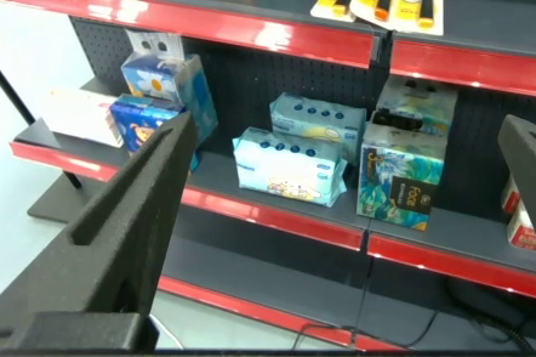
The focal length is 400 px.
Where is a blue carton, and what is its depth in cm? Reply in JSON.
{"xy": [169, 78], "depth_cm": 77.0}
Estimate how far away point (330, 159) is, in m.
0.726
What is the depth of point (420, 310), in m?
0.992
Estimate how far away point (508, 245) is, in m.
0.719
